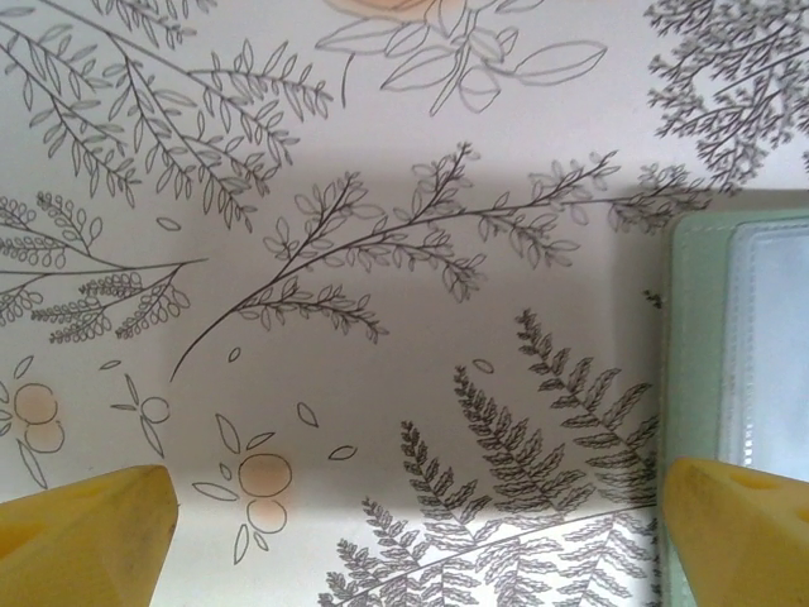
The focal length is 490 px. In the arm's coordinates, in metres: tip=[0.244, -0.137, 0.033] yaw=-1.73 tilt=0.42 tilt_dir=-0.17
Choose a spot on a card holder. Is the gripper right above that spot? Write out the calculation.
Card holder: pixel (727, 330)
Spot straight below the gripper: (417, 446)
Error right in the picture: about 0.071 m
Error up in the picture: about 0.026 m
Picture right, in the arm's axes = (cos(yaw), sin(yaw)) = (cos(-1.73), sin(-1.73)) = (-0.159, -0.987)
Picture up, in the arm's axes = (-sin(yaw), cos(yaw)) = (0.987, -0.159)
Move = error right * picture right + error up * picture up = 0.071 * (-0.159, -0.987) + 0.026 * (0.987, -0.159) = (0.014, -0.074) m
Target = tip + move = (0.244, -0.137) + (0.014, -0.074) = (0.258, -0.211) m
Distance to move = sqrt(0.014^2 + (-0.074)^2) = 0.075 m
Lined up (within 0.02 m)? 0.075 >= 0.02, so no
